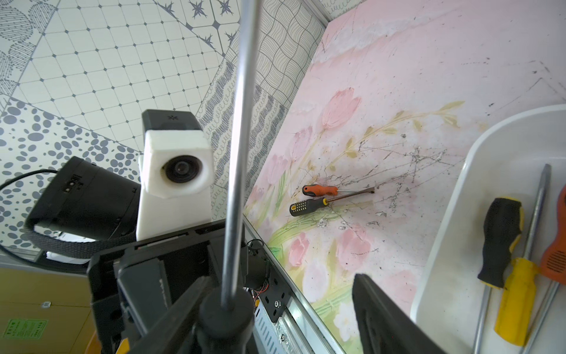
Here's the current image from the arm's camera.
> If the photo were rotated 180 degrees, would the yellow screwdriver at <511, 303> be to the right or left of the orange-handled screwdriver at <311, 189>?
left
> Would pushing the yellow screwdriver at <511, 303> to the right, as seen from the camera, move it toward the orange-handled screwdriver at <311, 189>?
no
